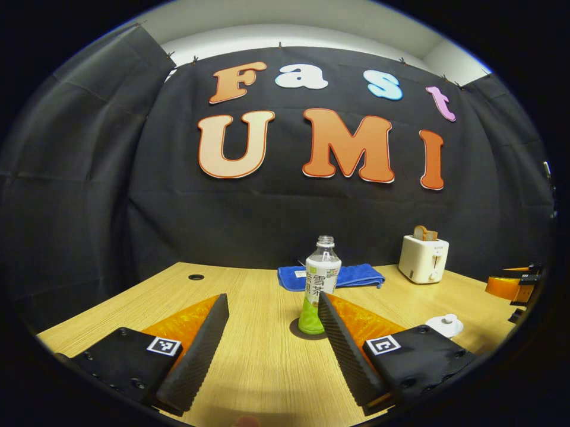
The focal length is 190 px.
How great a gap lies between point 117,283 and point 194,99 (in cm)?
58.6

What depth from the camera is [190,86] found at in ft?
1.225

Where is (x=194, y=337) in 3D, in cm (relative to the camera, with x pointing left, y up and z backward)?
(4.4, -7.1, -6.7)

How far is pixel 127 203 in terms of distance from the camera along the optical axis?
1.127 ft

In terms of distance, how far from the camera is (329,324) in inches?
3.95

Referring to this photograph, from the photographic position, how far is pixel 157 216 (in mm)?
353

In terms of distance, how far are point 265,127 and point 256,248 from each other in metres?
0.290

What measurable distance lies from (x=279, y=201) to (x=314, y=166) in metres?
0.106

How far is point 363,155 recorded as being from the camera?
36.8 cm

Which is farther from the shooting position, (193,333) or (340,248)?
(340,248)

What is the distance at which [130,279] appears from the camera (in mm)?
339

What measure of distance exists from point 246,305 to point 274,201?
22.3 centimetres

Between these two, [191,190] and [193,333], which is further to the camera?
[191,190]

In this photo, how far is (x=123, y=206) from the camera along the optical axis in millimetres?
342

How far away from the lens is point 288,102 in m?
0.371

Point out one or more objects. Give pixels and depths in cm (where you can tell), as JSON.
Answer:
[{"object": "water bottle", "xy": [320, 286]}, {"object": "light wood-grain table", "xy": [259, 367]}, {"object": "dark round coaster", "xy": [298, 332], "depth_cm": 16.1}]

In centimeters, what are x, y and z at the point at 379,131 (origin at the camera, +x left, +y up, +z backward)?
(-22.5, 21.7, -36.7)
